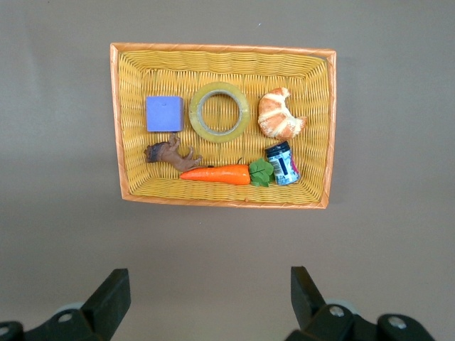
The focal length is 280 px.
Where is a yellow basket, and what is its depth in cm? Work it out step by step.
Pixel: (146, 70)
Edge pixels: (115, 123), (334, 128)
Size in the image = √((334 − 115)² + (128 − 123)²) = 219 px
Real size ≈ 39.4 cm
Depth = focal length × real size / size in the image = 280 × 39.4 / 219 = 50.4 cm
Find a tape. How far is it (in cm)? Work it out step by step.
Pixel: (215, 88)
Edge pixels: (219, 82), (219, 143)
Size in the image = 143 − 82 = 61 px
Real size ≈ 11.1 cm
Depth = focal length × real size / size in the image = 280 × 11.1 / 61 = 51.0 cm
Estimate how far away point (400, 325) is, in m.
0.093
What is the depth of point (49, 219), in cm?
59.6
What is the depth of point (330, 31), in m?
0.522
